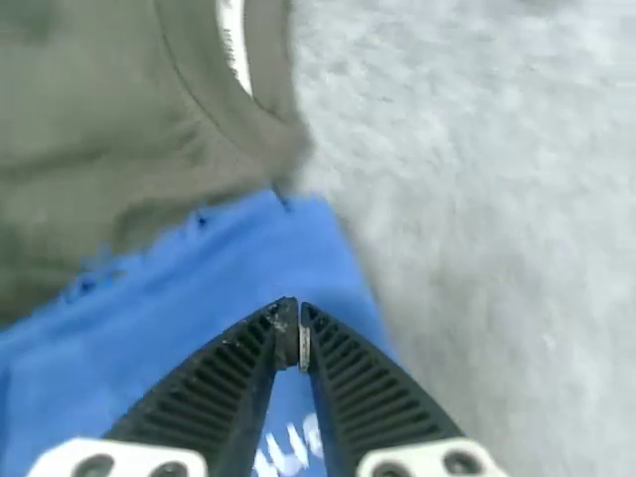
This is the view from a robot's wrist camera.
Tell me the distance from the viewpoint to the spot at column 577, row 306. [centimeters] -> That's 21.1 cm.
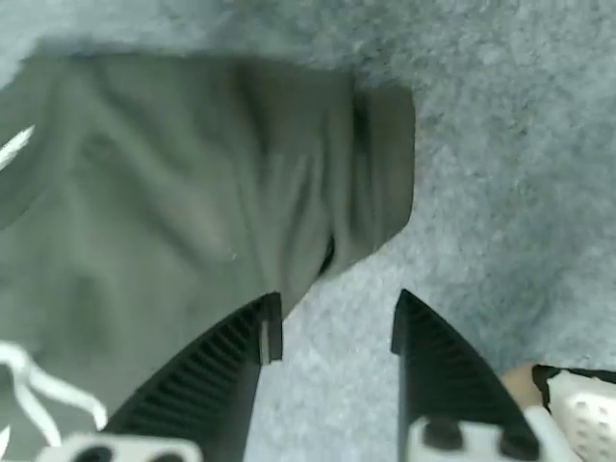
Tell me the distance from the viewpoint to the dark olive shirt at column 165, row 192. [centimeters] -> That's 16.9 cm.
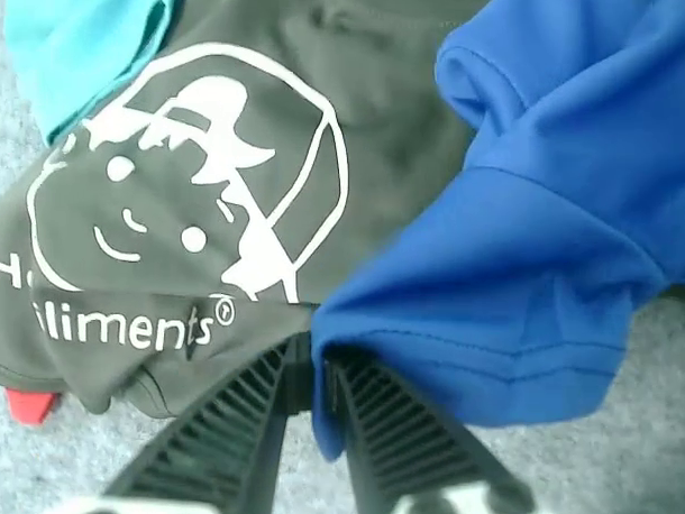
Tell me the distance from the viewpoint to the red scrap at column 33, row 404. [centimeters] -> That's 27.0 cm.
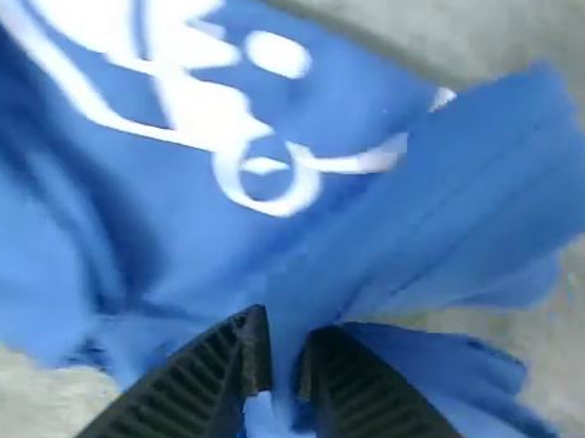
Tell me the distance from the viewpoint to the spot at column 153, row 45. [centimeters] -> That's 15.7 cm.
